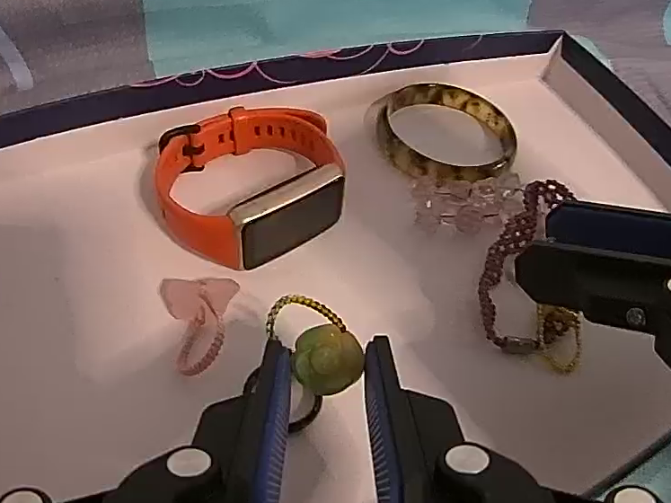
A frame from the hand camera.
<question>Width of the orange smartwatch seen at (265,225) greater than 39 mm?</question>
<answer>Yes</answer>
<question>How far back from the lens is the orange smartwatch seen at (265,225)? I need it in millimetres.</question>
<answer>Roughly 169 mm</answer>
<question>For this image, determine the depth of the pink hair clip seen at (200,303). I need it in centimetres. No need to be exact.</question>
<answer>Roughly 16 cm</answer>
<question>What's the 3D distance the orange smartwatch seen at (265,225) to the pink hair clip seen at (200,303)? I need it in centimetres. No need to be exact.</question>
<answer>Roughly 3 cm</answer>
